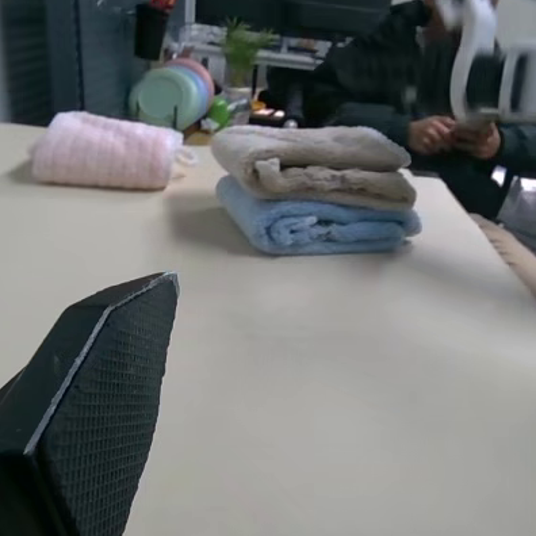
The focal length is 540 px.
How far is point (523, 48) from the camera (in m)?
0.379
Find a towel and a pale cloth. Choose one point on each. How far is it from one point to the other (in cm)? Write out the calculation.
Towel: pixel (279, 228), depth ≈ 42.1 cm
Pale cloth: pixel (84, 148), depth ≈ 51.0 cm
Offset across the image ≈ 21.0 cm
Depth offset = 51.0 - 42.1 = 8.9 cm
Distance = √(offset across the image² + depth offset²) = √(21.0² + 8.9²) = 22.8 cm
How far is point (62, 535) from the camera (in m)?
0.061
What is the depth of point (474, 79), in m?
0.394
